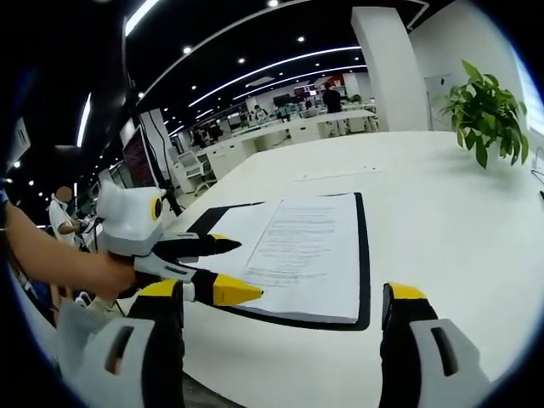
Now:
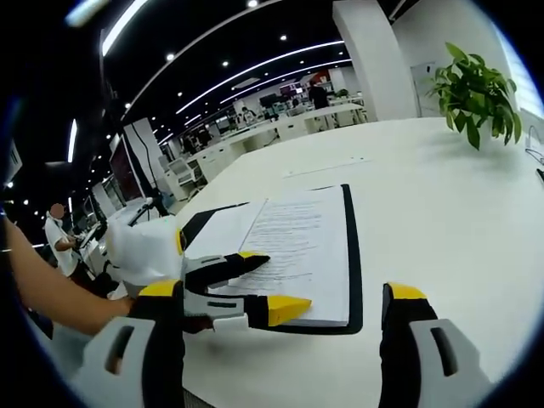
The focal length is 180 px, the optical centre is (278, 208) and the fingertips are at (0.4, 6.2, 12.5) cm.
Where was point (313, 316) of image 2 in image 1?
[324, 313]
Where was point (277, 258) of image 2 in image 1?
[292, 258]
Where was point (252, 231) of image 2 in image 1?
[267, 231]
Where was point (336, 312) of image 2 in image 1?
[346, 310]
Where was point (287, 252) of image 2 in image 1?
[302, 253]
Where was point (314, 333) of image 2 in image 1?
[323, 328]
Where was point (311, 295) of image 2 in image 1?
[324, 294]
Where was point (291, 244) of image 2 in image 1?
[306, 246]
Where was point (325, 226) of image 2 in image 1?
[338, 231]
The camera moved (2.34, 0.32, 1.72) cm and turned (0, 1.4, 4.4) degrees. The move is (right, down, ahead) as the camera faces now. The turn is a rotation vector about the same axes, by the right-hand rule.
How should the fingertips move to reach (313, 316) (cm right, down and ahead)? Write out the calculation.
Same point in image 1: (324, 313)
Lens distortion: too large to triangulate
Estimated depth: about 16.5 cm
Right of the camera: about 3.7 cm
Down from the camera: about 11.6 cm
From the fingertips = (right, down, depth) - fingertips = (3.7, 11.6, 16.5) - (0.4, 6.2, 12.5) = (3.3, 5.4, 4.0) cm
Is that point where the fingertips would close? no
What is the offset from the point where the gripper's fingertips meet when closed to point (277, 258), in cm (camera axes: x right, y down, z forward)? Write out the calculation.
Same point in image 1: (292, 258)
Lens distortion: too large to triangulate
Estimated depth: about 26.3 cm
Right of the camera: about -0.2 cm
Down from the camera: about 7.5 cm
From the fingertips = (right, down, depth) - fingertips = (-0.2, 7.5, 26.3) - (0.4, 6.2, 12.5) = (-0.6, 1.3, 13.8) cm
Is that point where the fingertips would close? no
